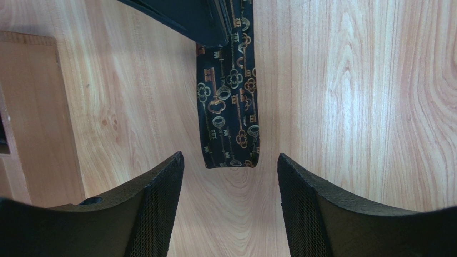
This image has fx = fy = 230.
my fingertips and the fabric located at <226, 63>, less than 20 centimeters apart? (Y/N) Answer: Y
